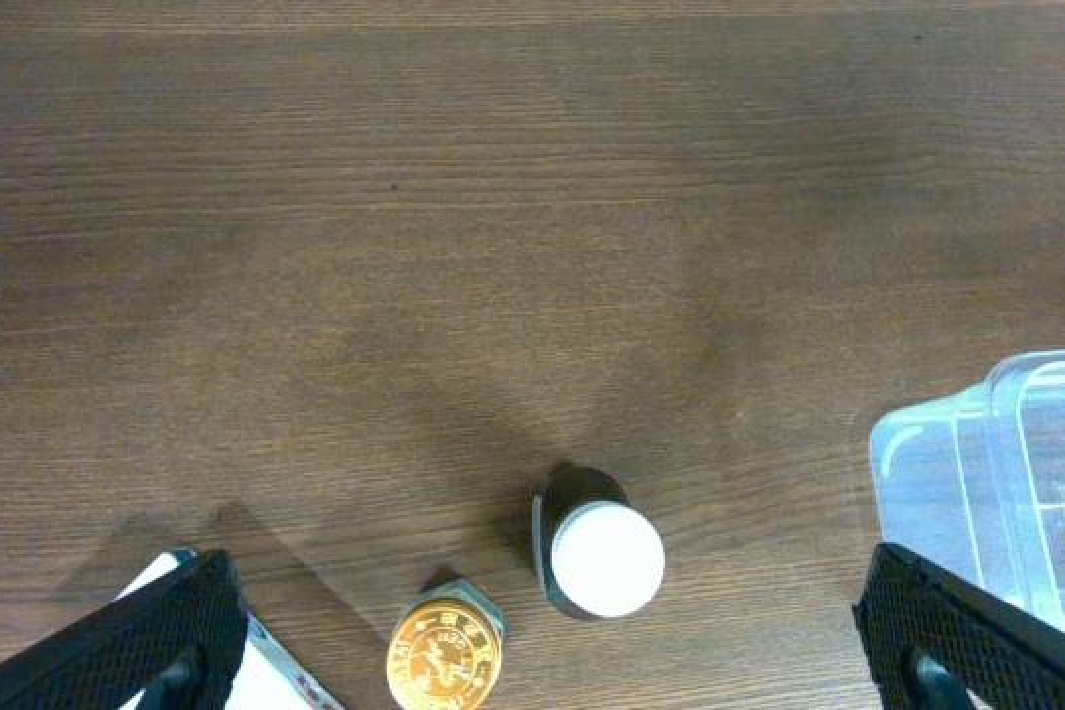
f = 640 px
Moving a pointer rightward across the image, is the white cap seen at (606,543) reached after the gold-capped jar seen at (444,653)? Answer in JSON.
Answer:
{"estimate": "yes"}
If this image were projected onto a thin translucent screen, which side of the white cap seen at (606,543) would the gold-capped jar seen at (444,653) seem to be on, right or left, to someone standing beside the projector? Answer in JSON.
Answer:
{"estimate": "left"}
